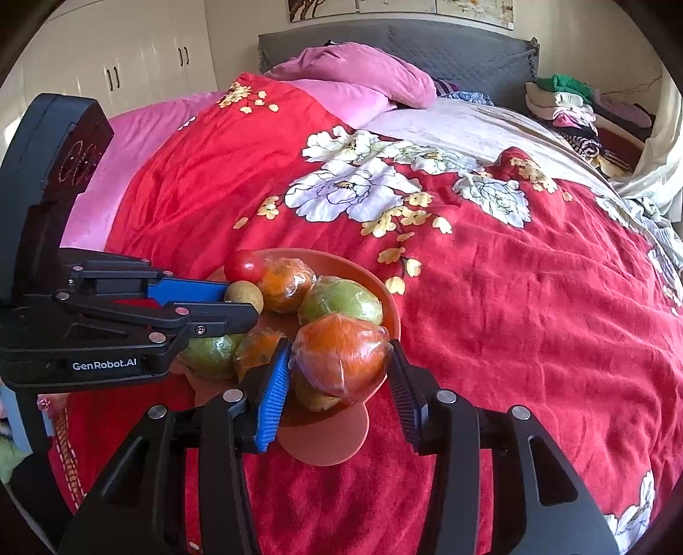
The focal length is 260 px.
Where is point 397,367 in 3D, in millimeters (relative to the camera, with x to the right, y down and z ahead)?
(23, 34, 98)

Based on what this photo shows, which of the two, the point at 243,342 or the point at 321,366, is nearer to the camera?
the point at 321,366

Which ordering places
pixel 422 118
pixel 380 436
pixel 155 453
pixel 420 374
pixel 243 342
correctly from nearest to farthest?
pixel 155 453 < pixel 420 374 < pixel 380 436 < pixel 243 342 < pixel 422 118

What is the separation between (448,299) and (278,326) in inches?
4.75

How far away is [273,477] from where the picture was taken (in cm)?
10.8

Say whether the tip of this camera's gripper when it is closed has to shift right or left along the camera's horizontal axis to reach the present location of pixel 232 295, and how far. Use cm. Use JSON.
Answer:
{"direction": "left", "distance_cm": 6.5}

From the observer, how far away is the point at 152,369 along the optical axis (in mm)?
75

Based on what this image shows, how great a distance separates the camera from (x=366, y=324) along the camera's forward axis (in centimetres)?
11.2

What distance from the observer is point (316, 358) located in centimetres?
10.1

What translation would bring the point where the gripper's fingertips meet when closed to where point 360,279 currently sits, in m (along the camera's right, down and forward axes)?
(0.014, -0.038, 0.049)

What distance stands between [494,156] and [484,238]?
1.269 feet

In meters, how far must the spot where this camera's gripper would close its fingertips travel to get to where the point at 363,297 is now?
0.036

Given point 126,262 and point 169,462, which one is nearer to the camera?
point 169,462

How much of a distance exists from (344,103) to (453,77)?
4.671ft

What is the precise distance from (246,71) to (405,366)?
2.753 metres

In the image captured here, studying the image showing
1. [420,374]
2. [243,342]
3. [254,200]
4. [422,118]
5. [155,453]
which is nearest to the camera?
[155,453]

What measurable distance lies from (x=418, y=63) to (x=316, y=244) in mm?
1845

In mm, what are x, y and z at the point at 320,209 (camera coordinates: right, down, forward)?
(-18, -73, 259)

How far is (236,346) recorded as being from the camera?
14.6 centimetres

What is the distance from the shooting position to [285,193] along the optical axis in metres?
0.284

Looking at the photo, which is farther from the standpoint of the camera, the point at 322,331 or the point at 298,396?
the point at 298,396

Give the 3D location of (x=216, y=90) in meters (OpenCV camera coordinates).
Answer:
(-1.276, -2.003, 1.977)

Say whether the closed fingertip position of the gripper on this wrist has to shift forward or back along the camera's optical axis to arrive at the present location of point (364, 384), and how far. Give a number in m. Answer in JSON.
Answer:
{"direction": "back", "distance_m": 0.031}

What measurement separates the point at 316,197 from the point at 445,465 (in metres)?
0.275

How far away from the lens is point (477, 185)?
27.4 cm

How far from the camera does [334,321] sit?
0.109 metres

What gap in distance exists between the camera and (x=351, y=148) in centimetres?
37.9
